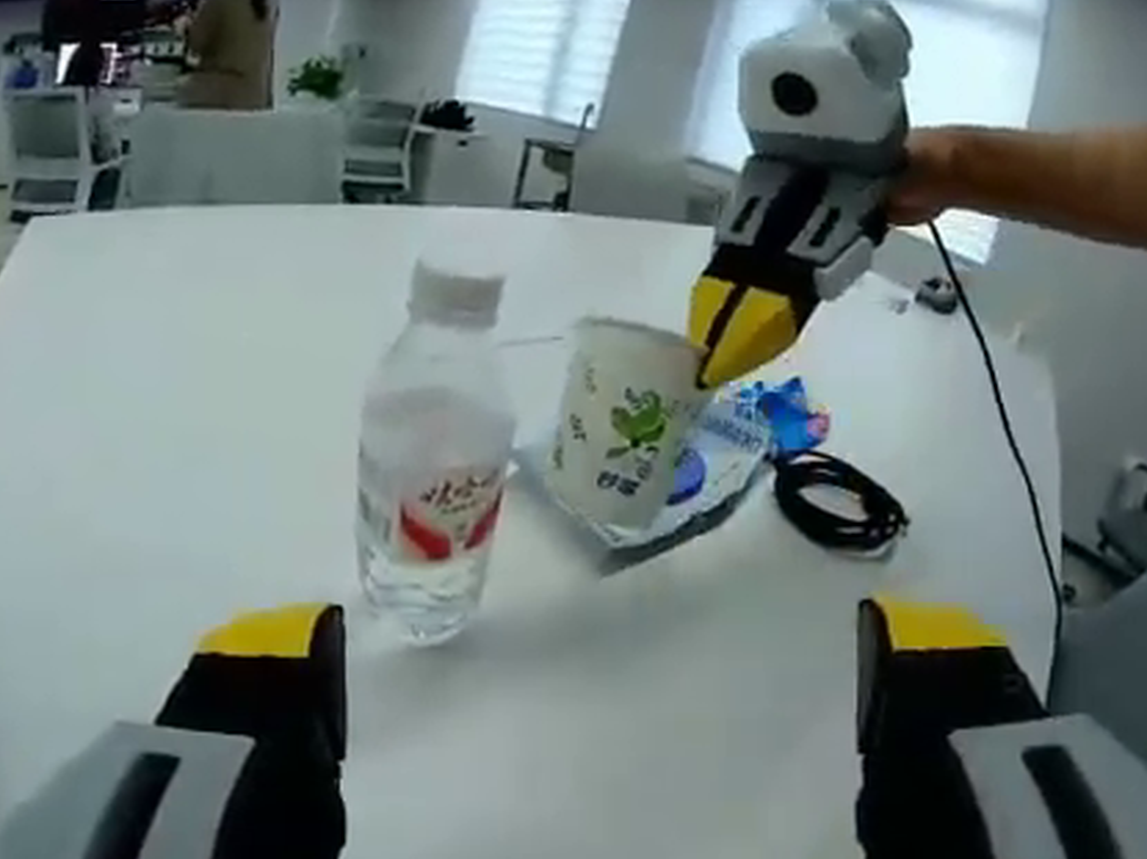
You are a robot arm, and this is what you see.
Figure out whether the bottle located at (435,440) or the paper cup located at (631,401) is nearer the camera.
The bottle is nearer.
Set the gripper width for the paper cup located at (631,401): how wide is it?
Around 0.053 m, I'd say.
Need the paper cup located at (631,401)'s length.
Estimated 0.083 m.
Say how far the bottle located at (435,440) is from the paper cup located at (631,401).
0.080 m or so.
